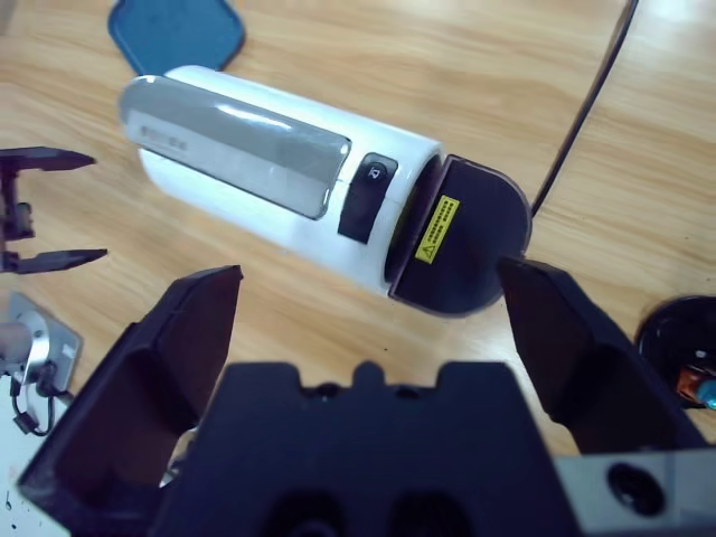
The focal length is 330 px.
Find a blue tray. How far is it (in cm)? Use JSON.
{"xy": [180, 27], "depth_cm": 47.9}
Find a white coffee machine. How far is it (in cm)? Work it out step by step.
Pixel: (281, 168)
Edges: (286, 248), (351, 113)
Size in the image = sqrt((351 - 286)**2 + (248 - 113)**2) = 150 px
True size ~ 9.3 cm
Distance = focal length * true size / size in the image = 330 * 9.3 / 150 = 20.5 cm
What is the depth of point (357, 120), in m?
0.199
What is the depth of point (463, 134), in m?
0.381
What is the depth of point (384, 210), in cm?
17.5
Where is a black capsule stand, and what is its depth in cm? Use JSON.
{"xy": [682, 348], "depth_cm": 31.5}
